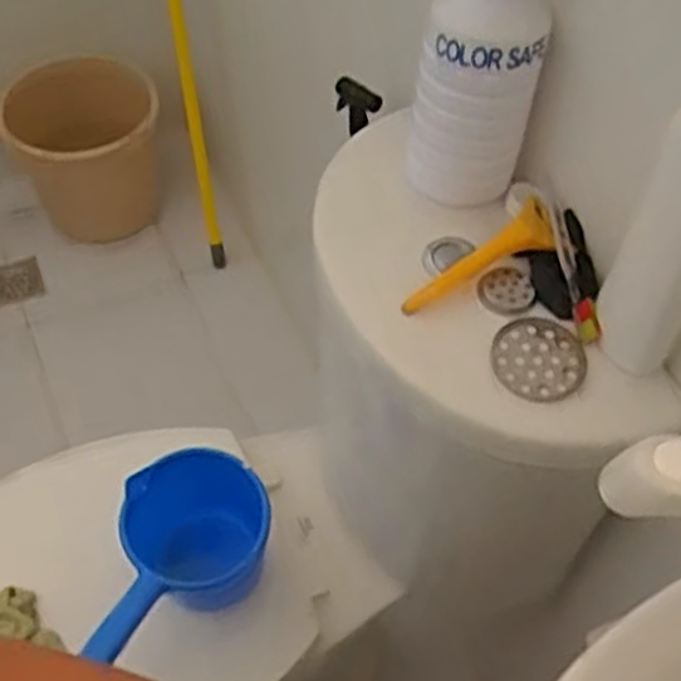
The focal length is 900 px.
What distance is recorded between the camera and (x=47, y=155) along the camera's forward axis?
1629 mm

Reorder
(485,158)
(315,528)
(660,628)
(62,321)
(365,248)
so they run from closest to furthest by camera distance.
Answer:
1. (660,628)
2. (485,158)
3. (365,248)
4. (315,528)
5. (62,321)

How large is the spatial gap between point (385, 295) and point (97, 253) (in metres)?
1.059

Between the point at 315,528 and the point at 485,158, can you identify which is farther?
the point at 315,528

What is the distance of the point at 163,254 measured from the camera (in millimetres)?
1789

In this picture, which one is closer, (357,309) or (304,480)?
(357,309)

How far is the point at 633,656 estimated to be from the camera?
17.59 inches

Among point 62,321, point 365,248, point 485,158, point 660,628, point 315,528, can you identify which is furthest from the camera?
point 62,321

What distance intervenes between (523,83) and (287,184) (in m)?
1.095

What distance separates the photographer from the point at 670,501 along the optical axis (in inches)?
13.43

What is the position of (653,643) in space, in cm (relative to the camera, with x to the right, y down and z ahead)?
(15.7, 15.2, 45.0)

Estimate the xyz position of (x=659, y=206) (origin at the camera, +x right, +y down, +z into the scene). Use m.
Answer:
(0.207, -0.087, 0.585)

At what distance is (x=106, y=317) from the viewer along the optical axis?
67.23 inches

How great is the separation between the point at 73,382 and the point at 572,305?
1197 mm

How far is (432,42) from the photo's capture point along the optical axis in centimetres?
68.6

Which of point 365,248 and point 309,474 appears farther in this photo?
point 309,474

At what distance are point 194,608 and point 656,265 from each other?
0.553 metres

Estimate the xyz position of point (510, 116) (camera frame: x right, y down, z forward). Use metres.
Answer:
(0.135, -0.178, 0.717)

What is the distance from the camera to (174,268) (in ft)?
5.836

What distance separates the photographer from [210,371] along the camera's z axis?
1.690m

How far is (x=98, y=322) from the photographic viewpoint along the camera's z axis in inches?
66.91

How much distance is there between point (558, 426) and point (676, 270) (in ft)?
0.483

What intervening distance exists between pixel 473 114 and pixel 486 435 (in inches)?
9.95
